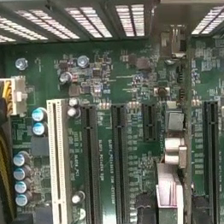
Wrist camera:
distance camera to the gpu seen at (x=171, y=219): 13.3 cm
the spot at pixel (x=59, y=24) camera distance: 17.0 cm
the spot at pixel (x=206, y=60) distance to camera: 22.2 cm
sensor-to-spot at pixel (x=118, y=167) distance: 22.8 cm
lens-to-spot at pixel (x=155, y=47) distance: 22.6 cm
